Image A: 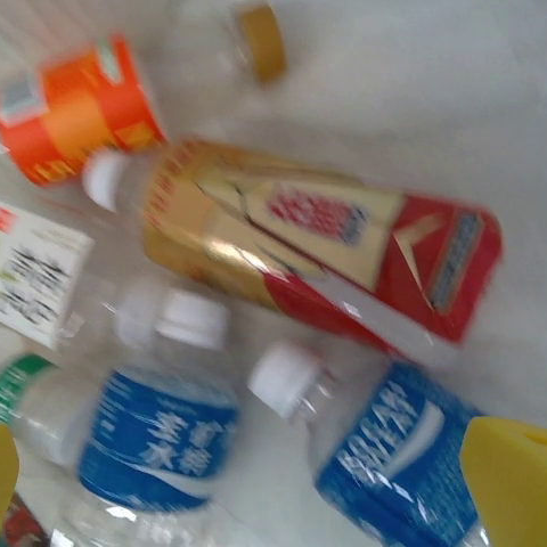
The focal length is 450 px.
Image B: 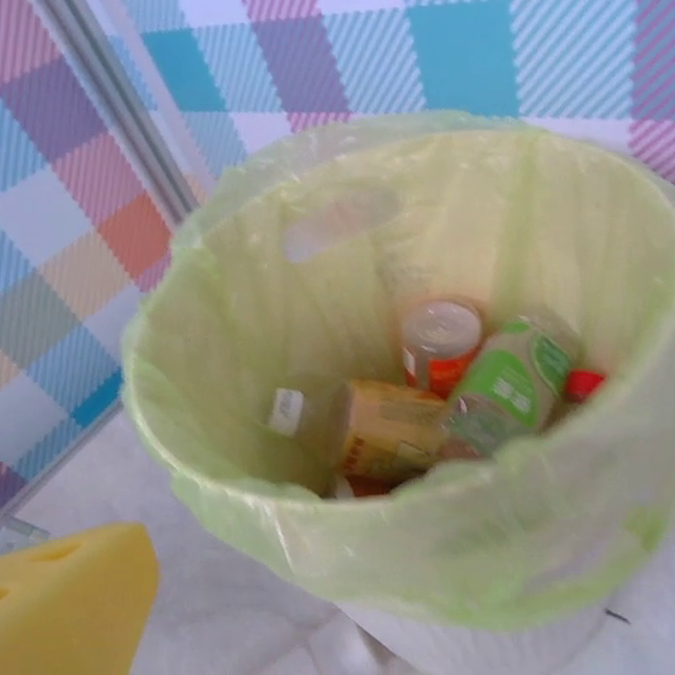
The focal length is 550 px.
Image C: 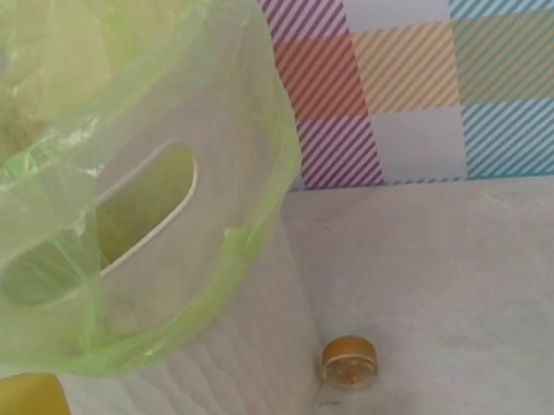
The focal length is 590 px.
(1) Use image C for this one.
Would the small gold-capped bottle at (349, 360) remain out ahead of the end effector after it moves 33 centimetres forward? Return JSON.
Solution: {"estimate": false}
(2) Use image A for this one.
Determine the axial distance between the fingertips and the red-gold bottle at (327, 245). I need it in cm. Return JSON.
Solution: {"estimate_cm": 8.4}
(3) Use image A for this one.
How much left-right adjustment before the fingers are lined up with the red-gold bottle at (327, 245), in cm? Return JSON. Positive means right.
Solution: {"right_cm": 3.4}
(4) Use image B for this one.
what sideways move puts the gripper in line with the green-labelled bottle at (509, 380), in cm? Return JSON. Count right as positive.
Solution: {"right_cm": 5.4}
